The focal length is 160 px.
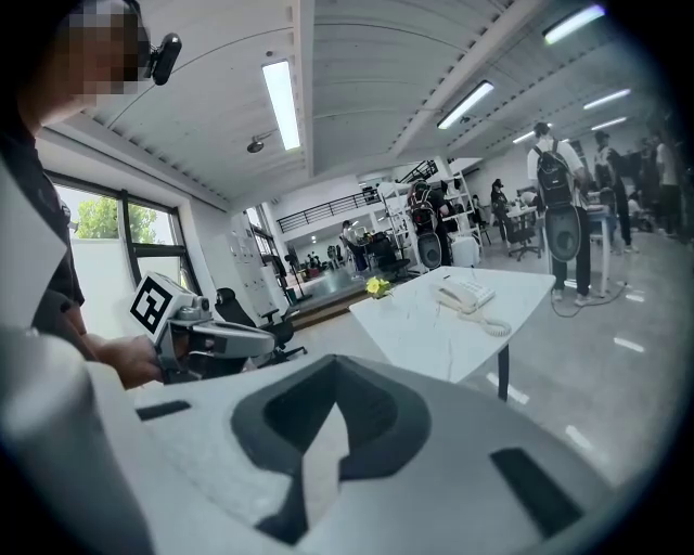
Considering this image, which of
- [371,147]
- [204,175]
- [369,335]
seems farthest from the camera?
[371,147]

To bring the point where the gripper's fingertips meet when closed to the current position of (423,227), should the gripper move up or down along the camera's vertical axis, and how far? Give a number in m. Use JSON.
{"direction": "up", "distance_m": 0.703}

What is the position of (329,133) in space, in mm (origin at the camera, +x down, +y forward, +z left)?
(-2260, 2094, 156)

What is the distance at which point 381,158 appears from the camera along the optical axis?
10.250 ft

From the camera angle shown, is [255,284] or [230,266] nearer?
[230,266]

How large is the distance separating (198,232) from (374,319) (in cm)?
257.7

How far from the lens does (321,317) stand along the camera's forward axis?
2.928m

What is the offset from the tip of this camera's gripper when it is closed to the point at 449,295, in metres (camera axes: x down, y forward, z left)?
(0.012, 0.410, -0.400)

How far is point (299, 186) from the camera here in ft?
10.037

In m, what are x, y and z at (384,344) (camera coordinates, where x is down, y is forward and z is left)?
(0.213, 0.487, -0.144)

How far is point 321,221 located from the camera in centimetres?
443.9

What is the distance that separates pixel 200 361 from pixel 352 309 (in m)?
0.758

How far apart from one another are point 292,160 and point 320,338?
300.9cm

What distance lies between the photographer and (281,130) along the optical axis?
1.353 m

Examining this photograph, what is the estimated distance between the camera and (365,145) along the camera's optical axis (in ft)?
8.847

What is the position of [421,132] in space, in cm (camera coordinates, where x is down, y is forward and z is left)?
(-295.5, 249.2, -168.2)

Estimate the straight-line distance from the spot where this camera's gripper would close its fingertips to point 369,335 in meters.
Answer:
0.504

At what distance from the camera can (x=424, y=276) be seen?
945mm

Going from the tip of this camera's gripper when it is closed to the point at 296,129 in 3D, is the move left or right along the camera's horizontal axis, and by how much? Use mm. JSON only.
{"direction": "left", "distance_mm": 463}

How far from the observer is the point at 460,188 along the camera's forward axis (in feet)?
10.120

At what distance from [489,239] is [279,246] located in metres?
5.866

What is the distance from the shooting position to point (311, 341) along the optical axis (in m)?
2.290

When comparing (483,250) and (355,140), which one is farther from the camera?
(483,250)

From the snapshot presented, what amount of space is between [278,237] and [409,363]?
4.667m

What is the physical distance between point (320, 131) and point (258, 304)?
9.049 feet

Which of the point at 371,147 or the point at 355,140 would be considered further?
the point at 371,147

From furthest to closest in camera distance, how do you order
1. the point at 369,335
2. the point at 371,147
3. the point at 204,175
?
the point at 371,147 → the point at 204,175 → the point at 369,335
